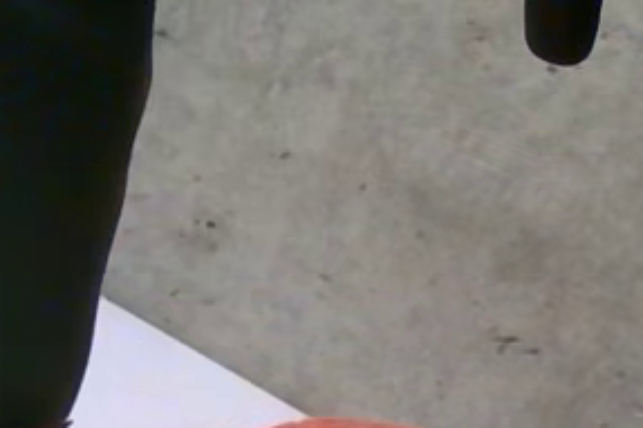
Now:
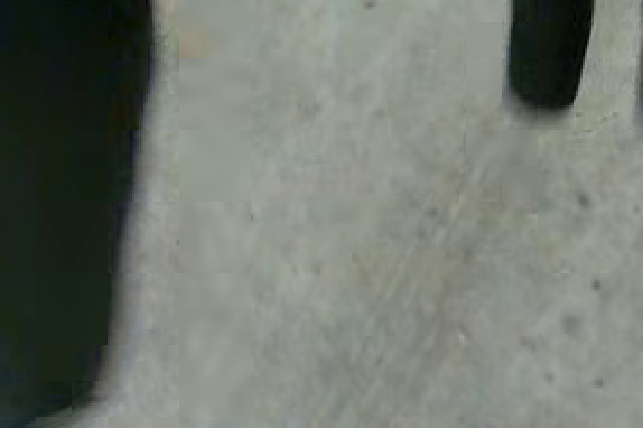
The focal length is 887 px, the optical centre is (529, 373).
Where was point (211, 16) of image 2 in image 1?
out of view
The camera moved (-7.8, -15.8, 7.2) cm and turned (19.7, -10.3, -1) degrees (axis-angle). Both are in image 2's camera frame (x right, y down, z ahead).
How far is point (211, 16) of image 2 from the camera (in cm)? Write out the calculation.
In image 1: out of view, so can't triangulate
Depth ≈ 65.4 cm
